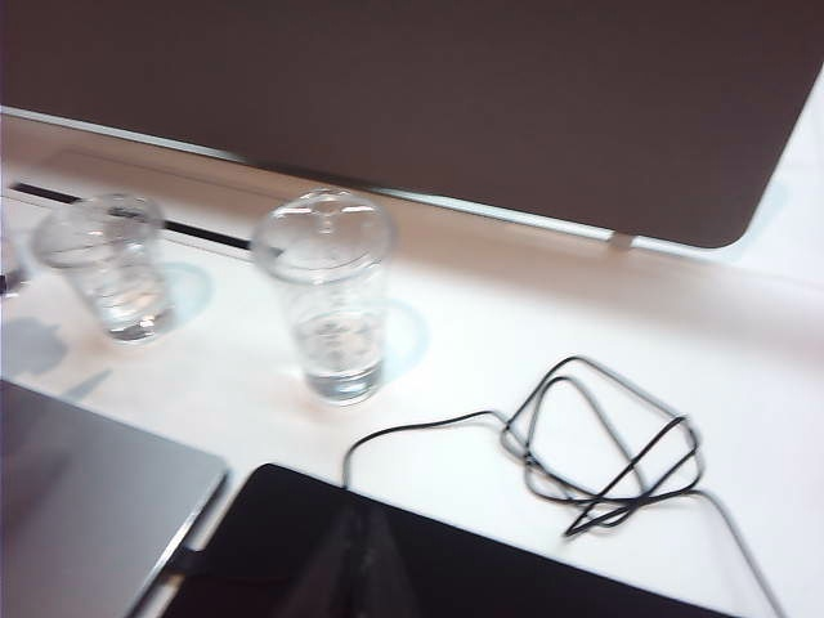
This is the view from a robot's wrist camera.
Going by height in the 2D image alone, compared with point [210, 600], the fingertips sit higher.
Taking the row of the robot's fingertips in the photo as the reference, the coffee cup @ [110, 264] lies above it.
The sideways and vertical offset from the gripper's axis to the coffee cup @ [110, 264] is 234 mm left and 125 mm down.
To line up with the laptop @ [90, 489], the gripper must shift left.
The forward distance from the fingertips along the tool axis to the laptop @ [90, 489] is 204 mm.
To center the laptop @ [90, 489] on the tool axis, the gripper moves 214 mm left and 227 mm down.
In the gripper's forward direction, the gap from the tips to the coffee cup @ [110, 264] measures 332 mm.
